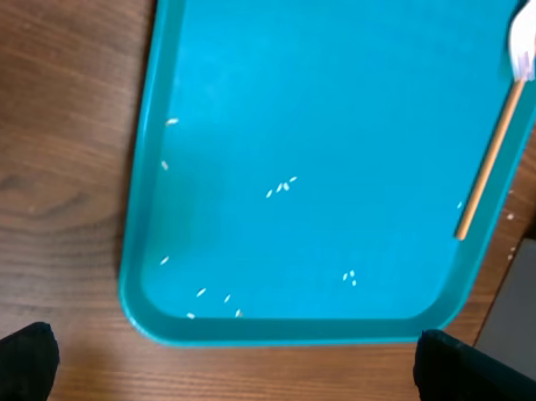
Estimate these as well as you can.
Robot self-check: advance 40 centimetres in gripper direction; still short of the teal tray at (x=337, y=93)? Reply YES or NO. NO.
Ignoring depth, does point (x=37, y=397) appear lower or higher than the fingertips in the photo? Lower.
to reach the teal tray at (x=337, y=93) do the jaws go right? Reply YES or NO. YES.
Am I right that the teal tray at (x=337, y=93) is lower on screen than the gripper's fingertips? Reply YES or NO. NO.
